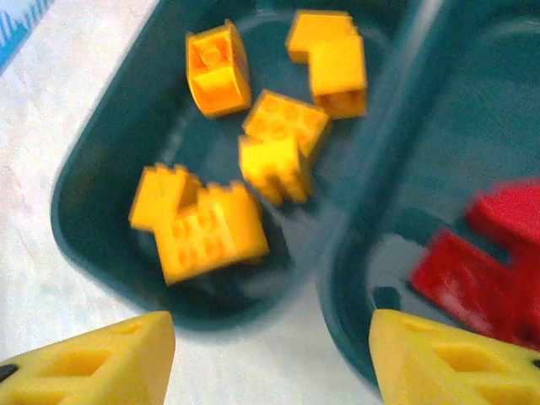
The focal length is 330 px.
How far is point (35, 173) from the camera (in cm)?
30.4
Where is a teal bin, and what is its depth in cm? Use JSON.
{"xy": [456, 131], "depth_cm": 20.0}
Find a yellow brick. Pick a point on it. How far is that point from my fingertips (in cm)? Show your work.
Where the fingertips would meet: at (271, 328), depth: about 9.3 cm
Yellow brick: at (338, 76), depth: about 20.0 cm
Forward = object depth - fingertip depth = 20.0 - 9.3 = 10.7 cm
Right of the fingertips: about 4.3 cm
Down from the fingertips: about -11.2 cm
Straight-line distance = sqrt(forward^2 + right^2 + down^2) = sqrt(10.7^2 + 4.3^2 + (-11.2)^2) = 16.1 cm
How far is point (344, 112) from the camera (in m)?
0.22
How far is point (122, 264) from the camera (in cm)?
19.8
